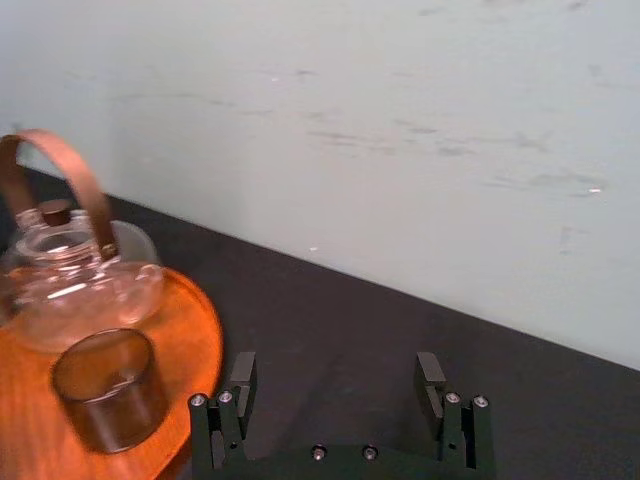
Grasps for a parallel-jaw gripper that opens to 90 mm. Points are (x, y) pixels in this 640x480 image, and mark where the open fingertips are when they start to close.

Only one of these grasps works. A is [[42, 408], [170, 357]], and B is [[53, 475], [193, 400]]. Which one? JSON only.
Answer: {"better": "A", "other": "slips"}

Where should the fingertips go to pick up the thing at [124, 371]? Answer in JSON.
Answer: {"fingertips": [[43, 420], [172, 363]]}

